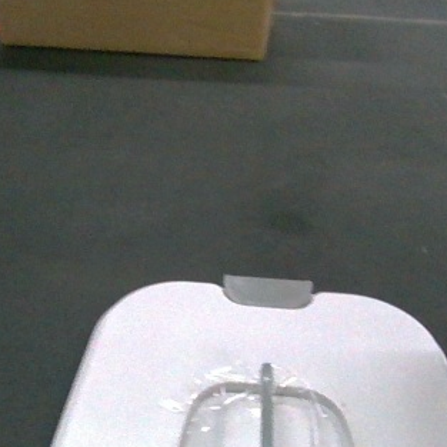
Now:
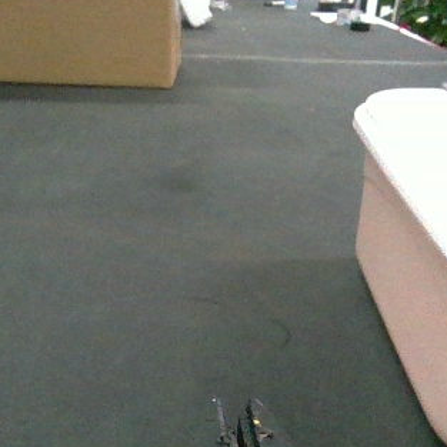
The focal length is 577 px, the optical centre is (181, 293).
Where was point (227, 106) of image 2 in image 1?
[336, 89]
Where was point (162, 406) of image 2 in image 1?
out of view
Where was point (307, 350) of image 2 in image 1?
out of view
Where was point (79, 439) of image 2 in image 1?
out of view
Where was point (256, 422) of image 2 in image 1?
on the gripper
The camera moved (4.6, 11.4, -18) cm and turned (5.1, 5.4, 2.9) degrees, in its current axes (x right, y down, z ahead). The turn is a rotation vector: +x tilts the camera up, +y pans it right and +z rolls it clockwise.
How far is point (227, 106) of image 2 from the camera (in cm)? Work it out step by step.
In image 1: (336, 89)
Lens distortion: small
With the camera's turn undone = (336, 89) rotated by (-5.1, -5.4, -2.9) degrees = (267, 143)
Parallax in x = 267 − 227 = 40 px
Pixels from centre = 267 − 181 = 86 px
Depth = (focal length × move right − pixels from centre × move ahead) / parallax = (577 × 4.6 − 86 × (-18)) / 40 = (2654.2 − (-1548)) / 40 = 4202.2 / 40 = 105.1 cm
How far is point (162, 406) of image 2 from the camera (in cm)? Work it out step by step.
In image 1: out of view, so can't triangulate
Depth ≈ 39.6 cm
